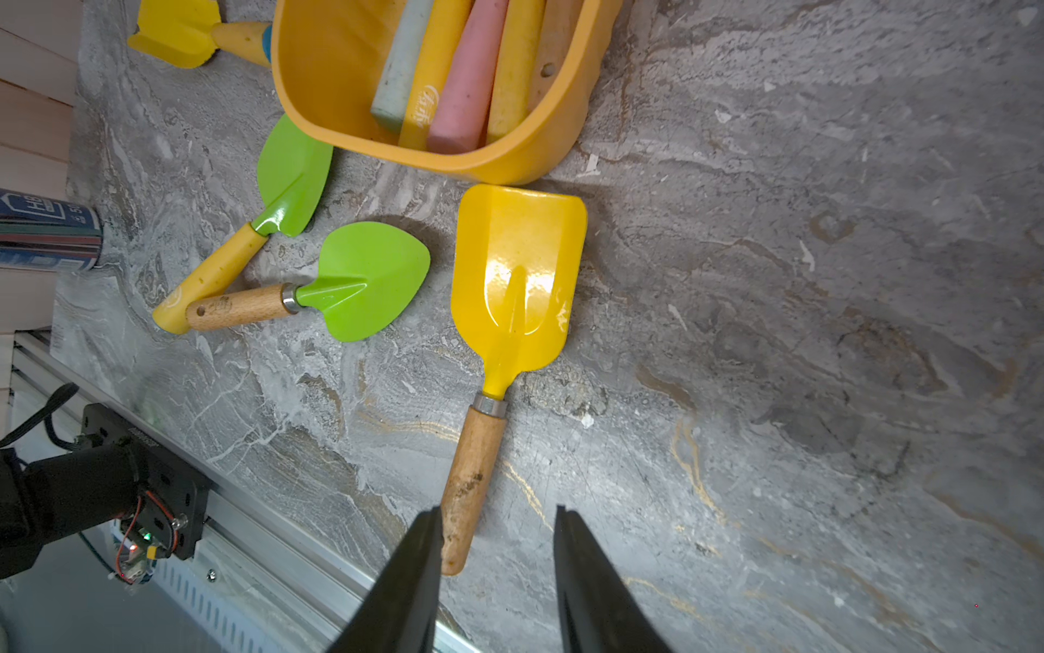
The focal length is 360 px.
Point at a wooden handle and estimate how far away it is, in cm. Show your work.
Position in the image: (484, 429)
Edges: (445, 487), (484, 498)
Size in pixels = √((484 − 445)² + (498 − 487)²) = 41 px
True size ≈ 2.1 cm
Distance from the camera = focal length × true size ÷ size in pixels = 360 × 2.1 ÷ 41 = 18.4 cm
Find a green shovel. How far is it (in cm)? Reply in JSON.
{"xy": [375, 262], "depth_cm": 23.7}
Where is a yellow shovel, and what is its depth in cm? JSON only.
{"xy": [520, 229], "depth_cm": 18.8}
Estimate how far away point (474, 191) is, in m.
0.19
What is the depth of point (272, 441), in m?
0.28
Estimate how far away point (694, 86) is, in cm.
17.2
